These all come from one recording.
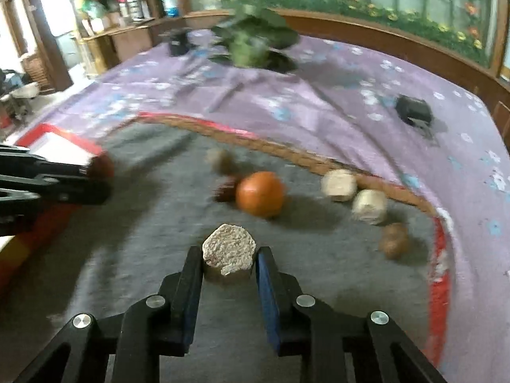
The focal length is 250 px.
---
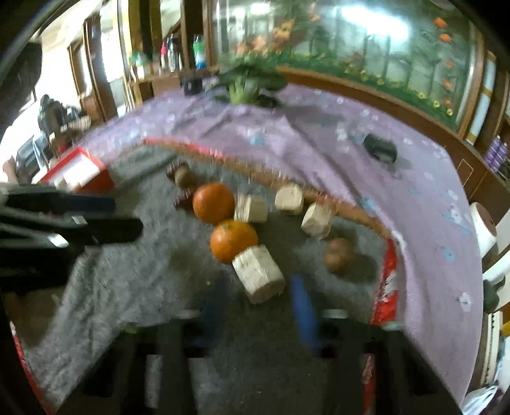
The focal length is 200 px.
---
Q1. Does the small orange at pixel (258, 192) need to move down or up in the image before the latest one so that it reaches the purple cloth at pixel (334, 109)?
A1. Up

